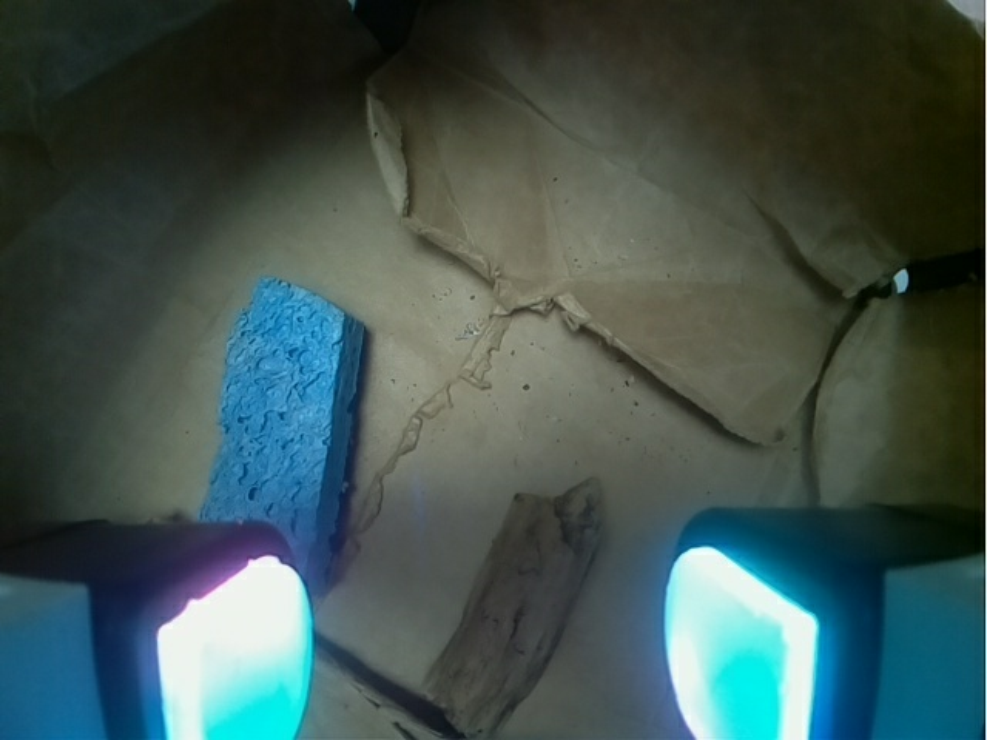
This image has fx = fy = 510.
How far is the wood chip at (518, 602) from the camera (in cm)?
12.8
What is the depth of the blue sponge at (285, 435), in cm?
11.6
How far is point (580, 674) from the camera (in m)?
0.13
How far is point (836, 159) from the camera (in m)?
0.12
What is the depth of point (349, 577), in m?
0.13
